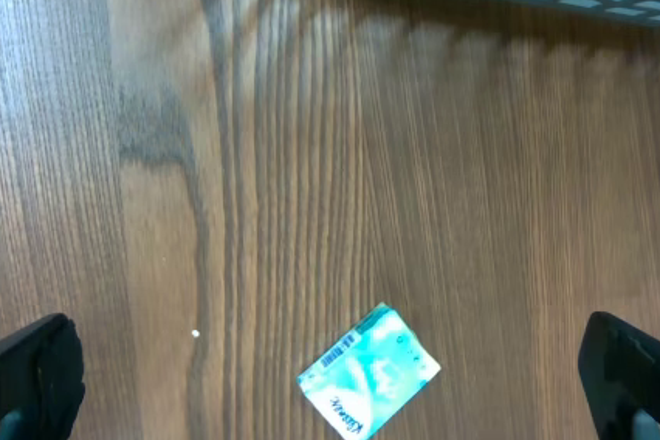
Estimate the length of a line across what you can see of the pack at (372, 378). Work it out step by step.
Physical span: about 5.7 cm
Edge pixels: (338, 340), (400, 409)
Span in the image = sqrt((400 - 338)^2 + (409 - 340)^2) = 93 px
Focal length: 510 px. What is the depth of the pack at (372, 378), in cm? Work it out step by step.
Distance from the camera = focal length * physical span / span in the image = 510 * 5.7 / 93 = 31.3 cm
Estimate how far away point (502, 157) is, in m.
0.362
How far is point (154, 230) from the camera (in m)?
0.300
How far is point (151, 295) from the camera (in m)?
0.299
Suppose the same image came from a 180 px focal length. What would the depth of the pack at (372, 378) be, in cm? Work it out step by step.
Distance from the camera = focal length * physical span / span in the image = 180 * 5.7 / 93 = 11.0 cm
